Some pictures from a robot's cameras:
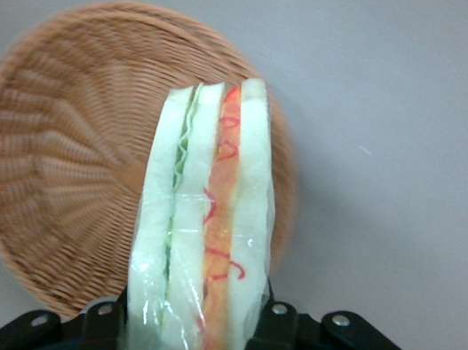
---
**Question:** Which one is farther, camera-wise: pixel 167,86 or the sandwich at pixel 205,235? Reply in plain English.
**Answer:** Between pixel 167,86 and the sandwich at pixel 205,235, the one lying at greater depth is pixel 167,86.

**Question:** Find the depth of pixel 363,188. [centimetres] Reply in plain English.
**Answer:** Pixel 363,188 lies at roughly 31.4cm from the camera.

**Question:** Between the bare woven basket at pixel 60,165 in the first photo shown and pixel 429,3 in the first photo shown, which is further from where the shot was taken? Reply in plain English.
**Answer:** Measured from the camera, the farther of pixel 429,3 in the first photo shown and the bare woven basket at pixel 60,165 in the first photo shown is the bare woven basket at pixel 60,165 in the first photo shown.

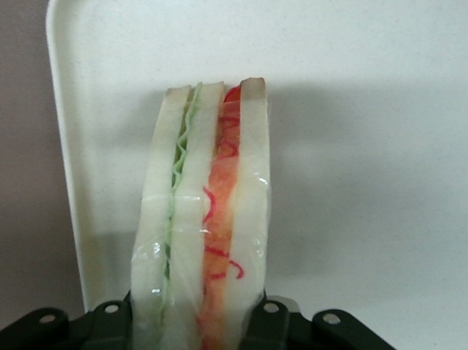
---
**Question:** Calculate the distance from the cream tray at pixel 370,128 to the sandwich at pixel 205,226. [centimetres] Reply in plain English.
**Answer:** As the crow flies, the cream tray at pixel 370,128 to the sandwich at pixel 205,226 is 11.2cm.

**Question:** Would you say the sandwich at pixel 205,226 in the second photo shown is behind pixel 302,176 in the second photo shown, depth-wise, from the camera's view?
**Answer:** No.

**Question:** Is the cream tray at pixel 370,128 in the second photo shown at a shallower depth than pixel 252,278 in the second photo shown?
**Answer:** No.

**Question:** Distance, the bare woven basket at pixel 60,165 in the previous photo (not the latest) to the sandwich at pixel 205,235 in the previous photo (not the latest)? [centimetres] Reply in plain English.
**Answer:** The actual distance between the bare woven basket at pixel 60,165 in the previous photo (not the latest) and the sandwich at pixel 205,235 in the previous photo (not the latest) is close to 27.5cm.

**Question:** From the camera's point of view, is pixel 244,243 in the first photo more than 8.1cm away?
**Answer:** Yes.

